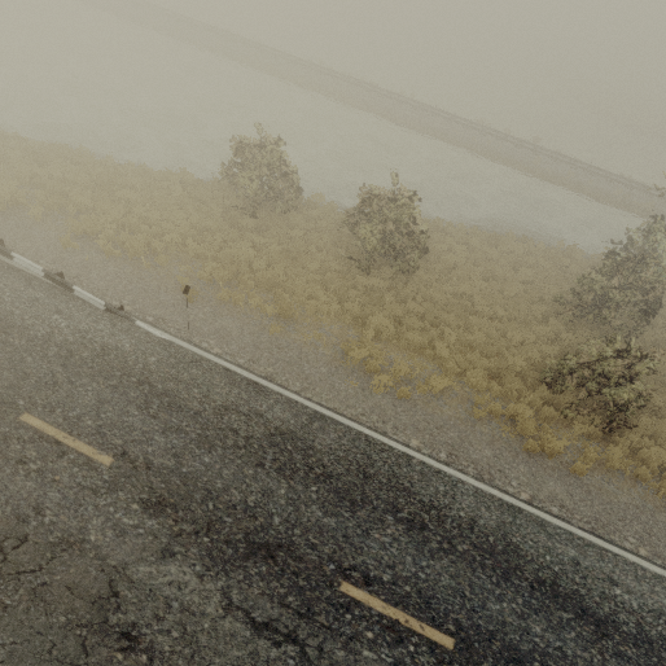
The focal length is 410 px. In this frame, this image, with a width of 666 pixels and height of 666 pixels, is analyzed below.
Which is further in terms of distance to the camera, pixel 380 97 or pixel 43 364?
pixel 380 97

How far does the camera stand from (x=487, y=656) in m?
7.02

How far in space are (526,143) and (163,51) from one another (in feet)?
98.5

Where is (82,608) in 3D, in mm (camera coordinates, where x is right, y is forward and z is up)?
(-4057, 6504, -4473)

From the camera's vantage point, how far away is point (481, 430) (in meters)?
11.3

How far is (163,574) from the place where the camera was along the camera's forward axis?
704 centimetres

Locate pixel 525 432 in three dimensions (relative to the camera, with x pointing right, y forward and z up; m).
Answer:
(5.38, 11.31, -2.79)

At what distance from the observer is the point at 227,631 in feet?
21.7

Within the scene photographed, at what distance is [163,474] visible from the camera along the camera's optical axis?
835 cm

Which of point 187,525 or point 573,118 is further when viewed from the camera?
point 573,118

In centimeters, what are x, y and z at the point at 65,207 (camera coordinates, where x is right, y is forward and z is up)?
(-943, 1516, 435)

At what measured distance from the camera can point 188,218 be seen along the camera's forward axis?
54.2 feet

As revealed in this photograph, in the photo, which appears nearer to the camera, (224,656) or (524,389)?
(224,656)

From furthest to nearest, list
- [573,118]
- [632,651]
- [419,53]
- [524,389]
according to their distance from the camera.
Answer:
1. [419,53]
2. [573,118]
3. [524,389]
4. [632,651]

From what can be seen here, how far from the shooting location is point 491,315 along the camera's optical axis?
1581 cm

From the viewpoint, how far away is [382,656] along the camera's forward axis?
6732mm

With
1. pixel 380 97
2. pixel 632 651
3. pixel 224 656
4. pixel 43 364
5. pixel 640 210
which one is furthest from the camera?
pixel 380 97

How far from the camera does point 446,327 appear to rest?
13854mm

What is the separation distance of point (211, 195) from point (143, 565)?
14.1 metres
